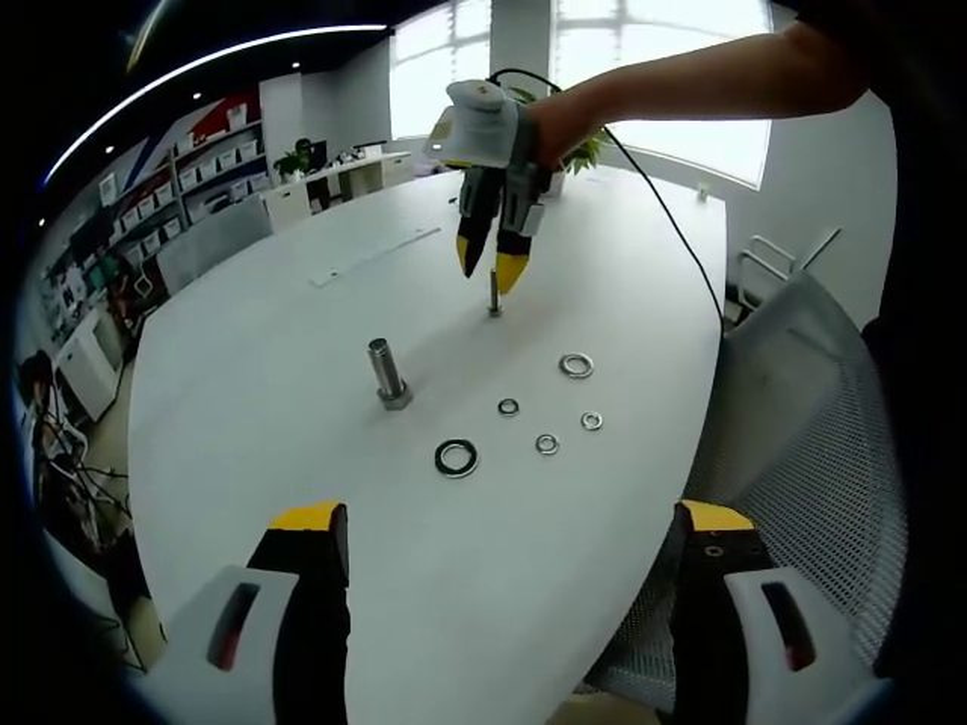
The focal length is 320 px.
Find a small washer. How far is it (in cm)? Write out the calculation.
Pixel: (451, 444)
Opposite edges: (435, 459), (478, 459)
Span in pixels = 478 − 435 = 43 px
Actual span ≈ 3.4 cm
Depth = focal length × actual span / span in pixels = 320 × 3.4 / 43 = 25.3 cm
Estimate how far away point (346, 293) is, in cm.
44.0
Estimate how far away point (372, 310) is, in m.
0.40
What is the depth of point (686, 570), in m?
0.07
